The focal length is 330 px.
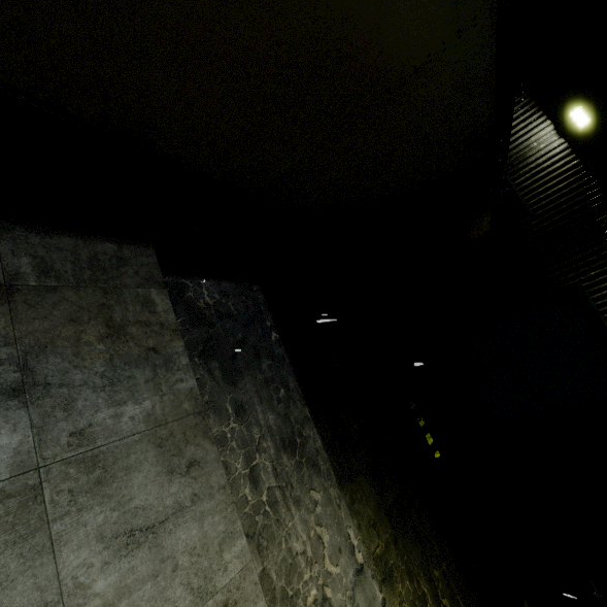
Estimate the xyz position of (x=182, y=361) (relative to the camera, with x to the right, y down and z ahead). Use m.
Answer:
(-1.13, 0.54, 3.05)

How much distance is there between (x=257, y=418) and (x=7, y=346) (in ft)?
8.95

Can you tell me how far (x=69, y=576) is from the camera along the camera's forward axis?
1.84 m

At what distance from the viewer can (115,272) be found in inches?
116

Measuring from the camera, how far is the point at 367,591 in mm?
4323

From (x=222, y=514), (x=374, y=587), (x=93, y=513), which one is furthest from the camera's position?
(x=374, y=587)

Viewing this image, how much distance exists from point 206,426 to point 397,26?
343 centimetres

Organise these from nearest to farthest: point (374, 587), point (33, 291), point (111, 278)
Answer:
point (33, 291) < point (111, 278) < point (374, 587)

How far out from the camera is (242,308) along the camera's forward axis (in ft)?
16.4

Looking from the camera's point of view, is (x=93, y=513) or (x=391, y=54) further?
(x=391, y=54)

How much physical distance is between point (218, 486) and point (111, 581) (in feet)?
3.00

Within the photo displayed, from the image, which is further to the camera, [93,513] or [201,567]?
[201,567]

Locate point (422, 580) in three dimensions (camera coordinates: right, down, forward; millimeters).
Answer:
(1937, 4561, 5457)

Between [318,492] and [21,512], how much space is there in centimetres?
348

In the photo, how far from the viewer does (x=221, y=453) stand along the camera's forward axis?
3.51 meters

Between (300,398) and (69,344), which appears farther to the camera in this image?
(300,398)

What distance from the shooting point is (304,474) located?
4.39 m

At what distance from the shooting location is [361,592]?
13.9 ft

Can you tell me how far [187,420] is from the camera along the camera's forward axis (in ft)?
9.21

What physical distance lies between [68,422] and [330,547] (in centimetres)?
357

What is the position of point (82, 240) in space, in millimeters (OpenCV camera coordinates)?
(-1930, -545, 2843)

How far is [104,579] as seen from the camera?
1.95m

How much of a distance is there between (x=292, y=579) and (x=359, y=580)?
52.6 inches
